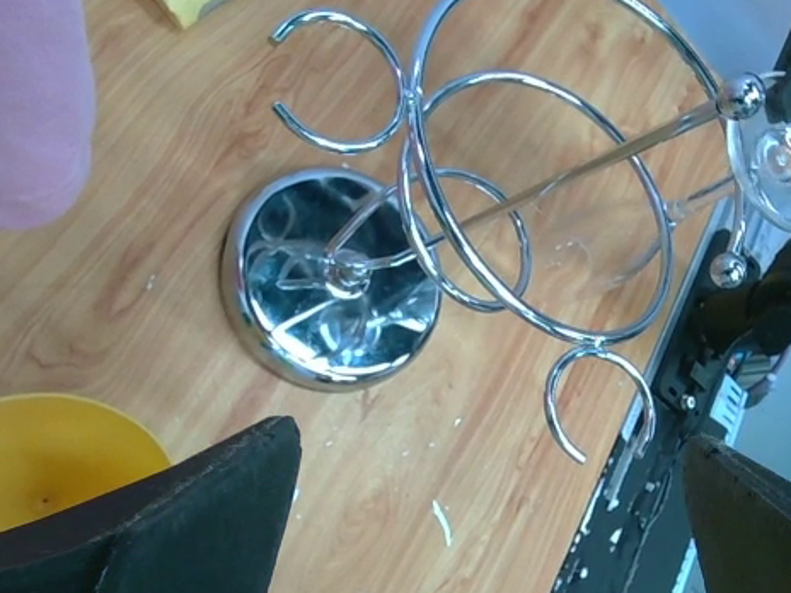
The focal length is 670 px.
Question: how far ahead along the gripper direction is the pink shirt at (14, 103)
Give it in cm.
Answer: The pink shirt at (14, 103) is 8.4cm ahead.

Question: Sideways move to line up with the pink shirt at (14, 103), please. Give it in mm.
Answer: Roughly 131mm to the left for the pink shirt at (14, 103).

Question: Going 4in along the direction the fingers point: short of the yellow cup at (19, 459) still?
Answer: Nope

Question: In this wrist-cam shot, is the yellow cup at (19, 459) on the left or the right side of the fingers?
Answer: Confirmed: left.

